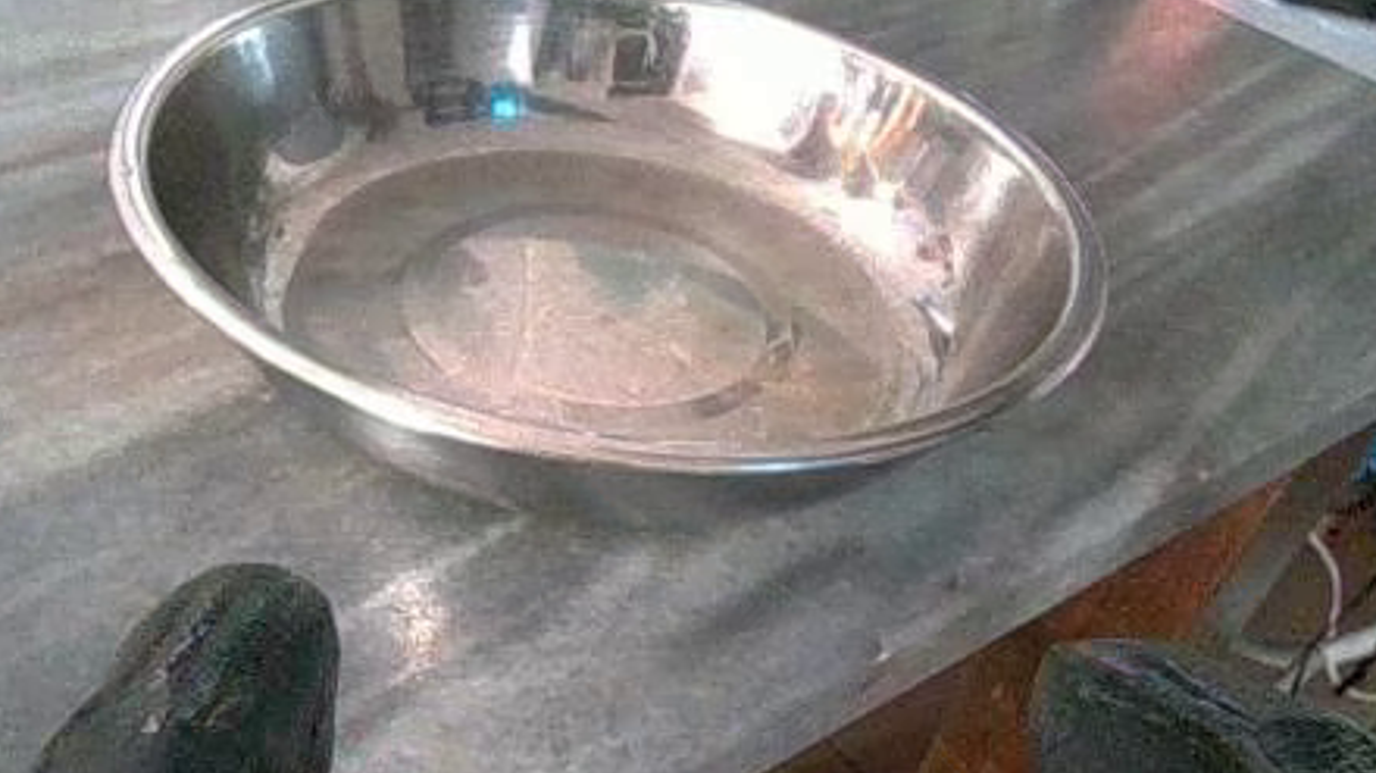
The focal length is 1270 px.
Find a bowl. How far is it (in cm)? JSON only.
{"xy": [611, 239], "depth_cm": 25.3}
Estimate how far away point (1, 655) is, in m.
0.16
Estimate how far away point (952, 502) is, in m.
0.21
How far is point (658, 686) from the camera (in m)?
0.18
